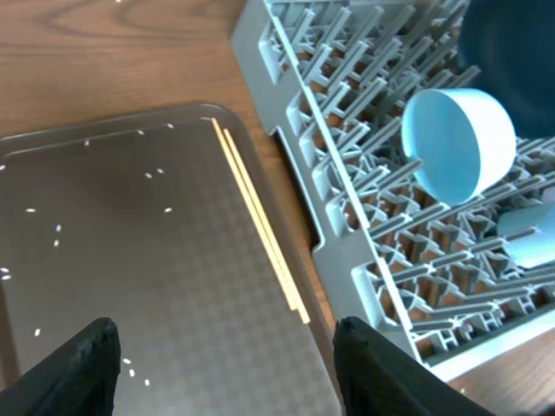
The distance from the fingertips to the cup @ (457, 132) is 35 cm.
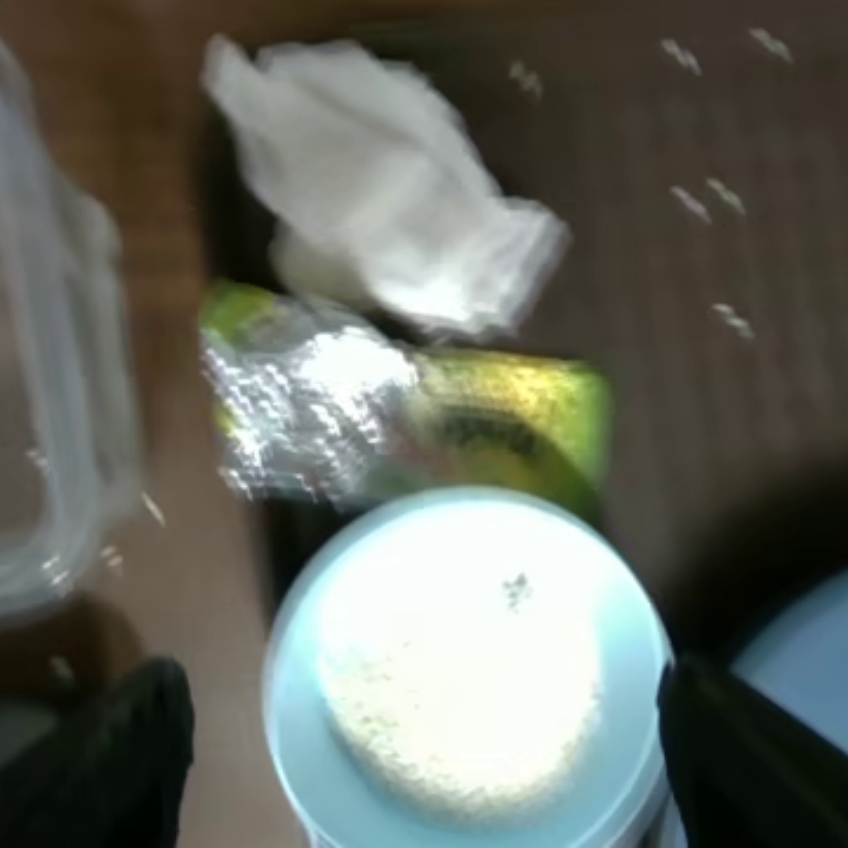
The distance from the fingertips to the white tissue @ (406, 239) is 18 cm.
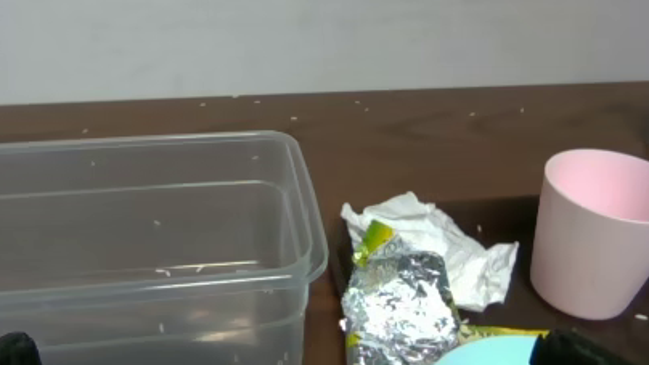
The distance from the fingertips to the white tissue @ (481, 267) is 25 cm.
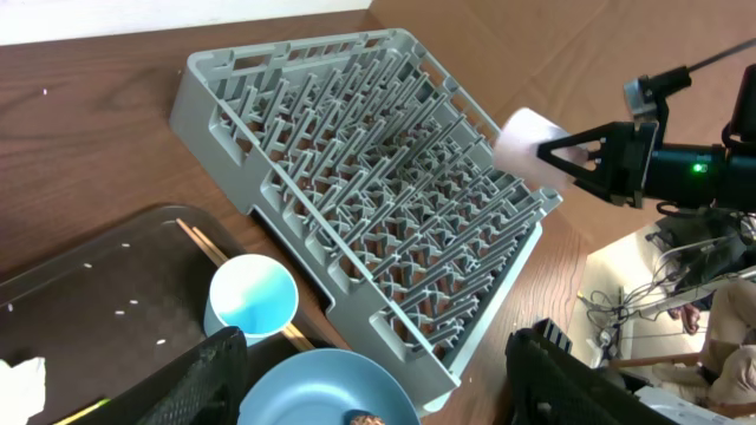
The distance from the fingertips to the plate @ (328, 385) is 34 cm.
